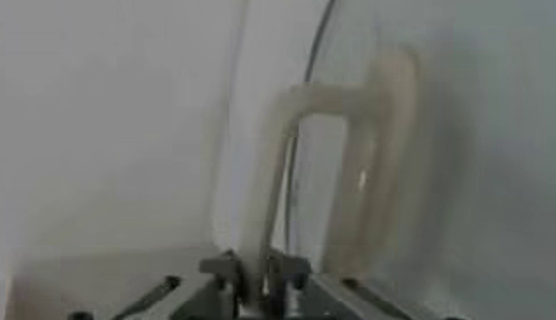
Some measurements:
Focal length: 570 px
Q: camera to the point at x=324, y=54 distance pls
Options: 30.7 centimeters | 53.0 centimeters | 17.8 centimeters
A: 30.7 centimeters
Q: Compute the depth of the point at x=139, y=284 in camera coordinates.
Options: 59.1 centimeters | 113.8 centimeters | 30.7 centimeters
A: 59.1 centimeters
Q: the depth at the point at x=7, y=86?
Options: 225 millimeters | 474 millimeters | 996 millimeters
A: 474 millimeters
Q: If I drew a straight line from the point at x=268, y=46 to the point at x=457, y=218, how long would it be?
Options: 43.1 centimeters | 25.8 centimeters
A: 25.8 centimeters
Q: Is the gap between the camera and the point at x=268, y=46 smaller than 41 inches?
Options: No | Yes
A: Yes
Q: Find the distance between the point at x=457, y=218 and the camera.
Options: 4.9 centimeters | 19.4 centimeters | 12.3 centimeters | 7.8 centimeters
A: 19.4 centimeters
